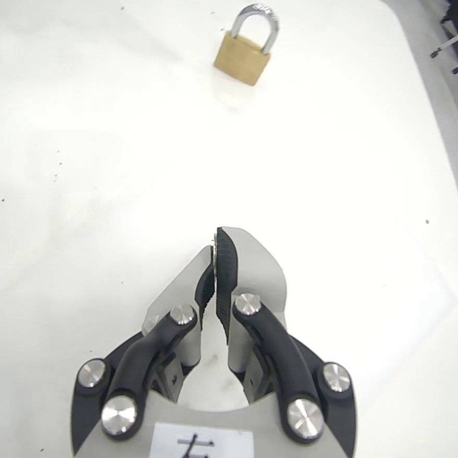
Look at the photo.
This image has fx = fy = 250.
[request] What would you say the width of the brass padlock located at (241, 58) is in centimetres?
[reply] 4 cm.
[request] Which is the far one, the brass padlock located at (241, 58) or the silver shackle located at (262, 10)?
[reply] The brass padlock.
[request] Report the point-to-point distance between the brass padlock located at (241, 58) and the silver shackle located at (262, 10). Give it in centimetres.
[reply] 4 cm.
